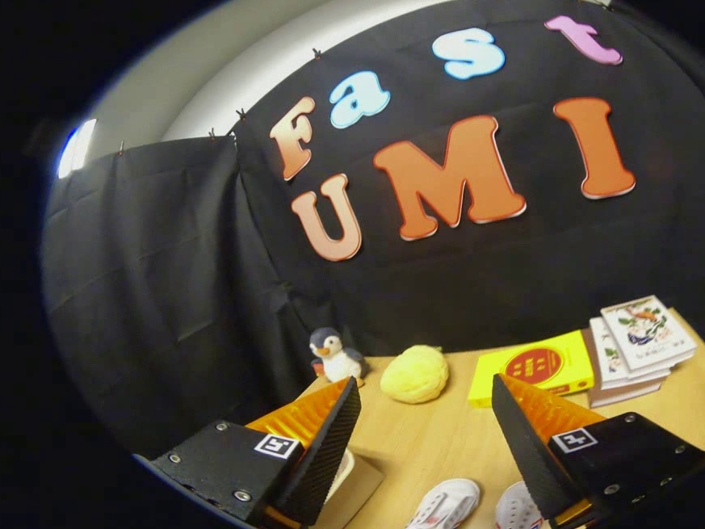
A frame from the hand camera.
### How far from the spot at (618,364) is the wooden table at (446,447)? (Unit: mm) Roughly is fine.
~365 mm

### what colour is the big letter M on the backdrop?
The M is orange.

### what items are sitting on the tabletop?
A plush penguin, a yellow plush, a yellow box, a stack of books, a pair of shoes and a light-coloured bin or box.

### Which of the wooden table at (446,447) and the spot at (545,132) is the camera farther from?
I'd go with the spot at (545,132).

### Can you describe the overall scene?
A two-fingered gripper is held open over a light wooden table with plush toys, shoes, a box and books on it. Behind the table hangs a black cloth backdrop with big colourful letters. The view is through a wide fisheye lens with dark corners.

